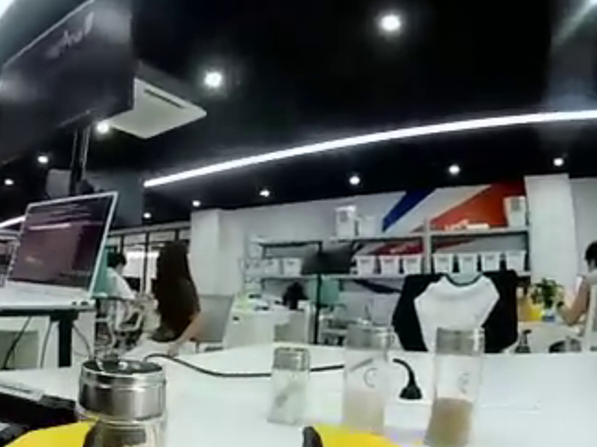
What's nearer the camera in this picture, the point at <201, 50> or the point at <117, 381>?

The point at <117, 381>, by the look of it.

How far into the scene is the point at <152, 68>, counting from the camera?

That's 2.85 meters.

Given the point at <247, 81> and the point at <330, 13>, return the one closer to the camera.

The point at <330, 13> is the nearer one.

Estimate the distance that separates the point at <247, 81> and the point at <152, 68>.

They're about 0.93 meters apart.

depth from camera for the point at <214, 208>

The point at <214, 208> sits about 6.06 meters away.

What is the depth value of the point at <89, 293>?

Close to 0.66 meters.

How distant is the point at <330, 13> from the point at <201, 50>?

Just about 1.11 meters.

